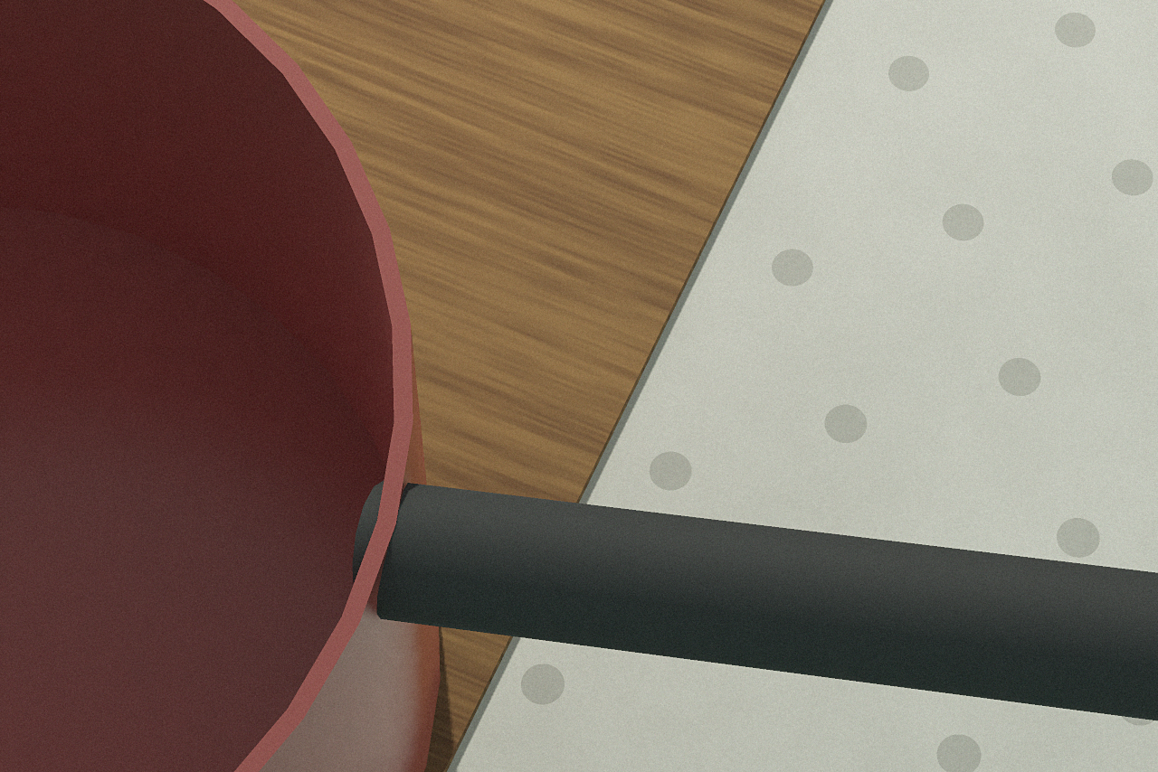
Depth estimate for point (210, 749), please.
27.8 inches.
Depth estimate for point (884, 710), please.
28.1 inches.
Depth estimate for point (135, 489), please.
28.7 inches.
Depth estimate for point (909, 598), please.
22.8 inches.
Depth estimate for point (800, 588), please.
23.0 inches.
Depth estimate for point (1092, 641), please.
22.5 inches.
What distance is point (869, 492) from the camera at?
28.8 inches.
